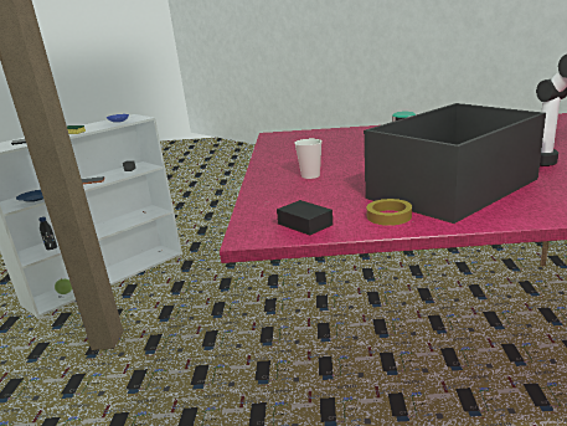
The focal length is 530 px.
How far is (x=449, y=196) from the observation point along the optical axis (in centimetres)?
111.6

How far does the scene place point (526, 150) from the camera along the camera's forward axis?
4.144 ft

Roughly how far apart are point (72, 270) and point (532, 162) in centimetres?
171.8

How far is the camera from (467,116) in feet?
4.751

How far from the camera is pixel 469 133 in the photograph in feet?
4.778

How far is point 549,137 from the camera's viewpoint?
1416 millimetres

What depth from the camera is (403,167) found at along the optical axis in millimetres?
1193

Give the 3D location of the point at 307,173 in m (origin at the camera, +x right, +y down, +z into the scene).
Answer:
(0.068, -0.110, 1.501)

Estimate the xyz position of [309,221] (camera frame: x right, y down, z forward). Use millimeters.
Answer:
(56, 19, 1126)

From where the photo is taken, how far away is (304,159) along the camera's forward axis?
4.867 ft

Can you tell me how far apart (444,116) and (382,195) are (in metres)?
0.342

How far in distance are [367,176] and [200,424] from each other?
1078 millimetres

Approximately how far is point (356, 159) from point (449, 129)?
30.2 cm

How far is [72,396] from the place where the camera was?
2017 millimetres

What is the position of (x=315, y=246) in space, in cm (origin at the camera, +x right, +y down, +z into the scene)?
(6.7, 6.9, 109.6)

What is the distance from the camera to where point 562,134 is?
1.722 meters
